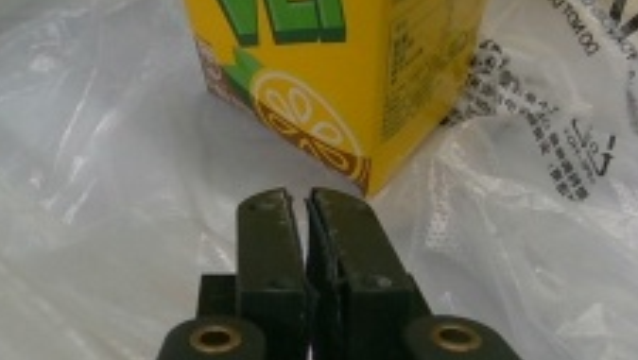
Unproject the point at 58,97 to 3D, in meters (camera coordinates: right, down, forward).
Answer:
(-0.082, -0.026, 0.189)

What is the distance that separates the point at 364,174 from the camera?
0.154 metres

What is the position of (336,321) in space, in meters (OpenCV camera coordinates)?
(0.002, 0.019, 0.081)

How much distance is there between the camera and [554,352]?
0.437 ft

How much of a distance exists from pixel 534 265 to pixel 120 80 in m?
0.131

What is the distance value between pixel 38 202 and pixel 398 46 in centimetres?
10.9

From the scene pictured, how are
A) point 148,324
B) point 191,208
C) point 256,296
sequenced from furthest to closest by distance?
1. point 191,208
2. point 148,324
3. point 256,296

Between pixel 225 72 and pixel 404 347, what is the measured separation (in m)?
0.114

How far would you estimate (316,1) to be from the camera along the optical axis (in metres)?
0.122

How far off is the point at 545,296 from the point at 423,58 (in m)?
0.059

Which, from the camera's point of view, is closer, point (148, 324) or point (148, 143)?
point (148, 324)

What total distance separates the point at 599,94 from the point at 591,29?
0.015 m

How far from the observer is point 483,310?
5.52 inches

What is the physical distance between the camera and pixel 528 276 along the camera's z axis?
143 millimetres

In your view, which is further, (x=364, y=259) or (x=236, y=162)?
(x=236, y=162)

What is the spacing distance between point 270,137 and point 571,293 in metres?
0.087

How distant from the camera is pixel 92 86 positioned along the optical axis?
19.1cm

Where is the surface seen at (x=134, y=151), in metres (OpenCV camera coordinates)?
(-0.054, -0.008, 0.175)

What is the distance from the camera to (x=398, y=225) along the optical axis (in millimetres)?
157

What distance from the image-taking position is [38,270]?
15.5 centimetres

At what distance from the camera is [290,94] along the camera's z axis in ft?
0.493

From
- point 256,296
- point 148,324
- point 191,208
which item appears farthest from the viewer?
point 191,208

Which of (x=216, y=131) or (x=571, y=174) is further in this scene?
(x=216, y=131)
